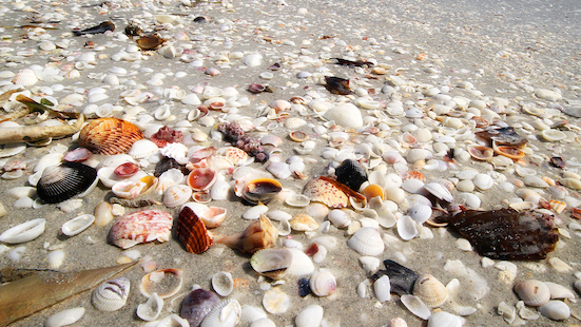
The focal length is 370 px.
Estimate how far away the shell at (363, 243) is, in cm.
35.3
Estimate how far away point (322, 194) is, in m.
0.406
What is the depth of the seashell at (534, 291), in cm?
31.2
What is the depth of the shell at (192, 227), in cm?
33.9
